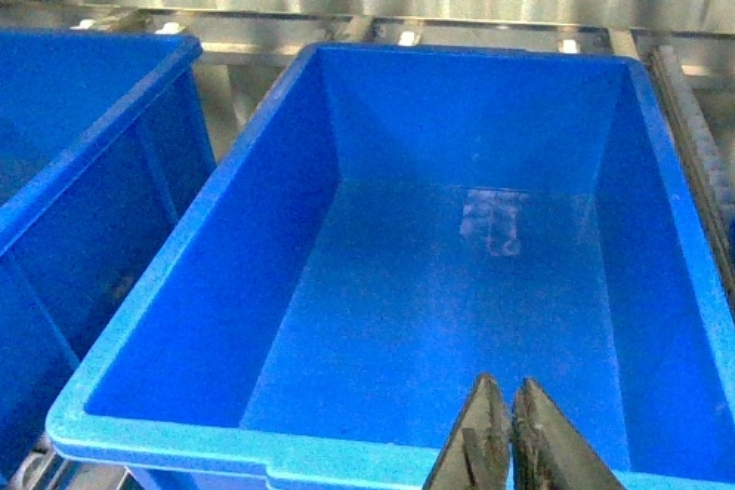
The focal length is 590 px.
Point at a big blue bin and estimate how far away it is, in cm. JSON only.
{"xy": [425, 219], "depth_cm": 69.8}
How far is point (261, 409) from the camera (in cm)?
48.2
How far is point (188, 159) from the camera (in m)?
0.614
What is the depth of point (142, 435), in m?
0.279
